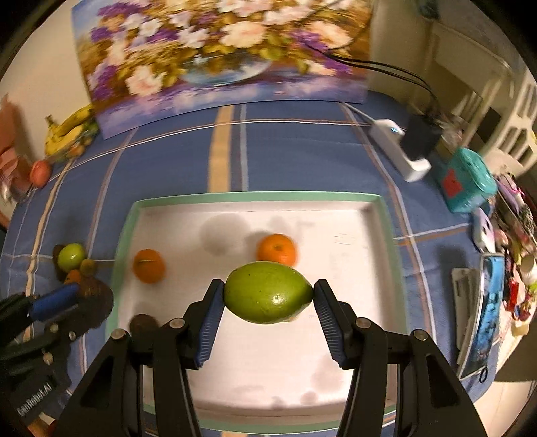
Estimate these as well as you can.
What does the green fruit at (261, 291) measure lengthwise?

Probably 4.8 cm.

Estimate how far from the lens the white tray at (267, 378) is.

About 15.5 cm from the camera.

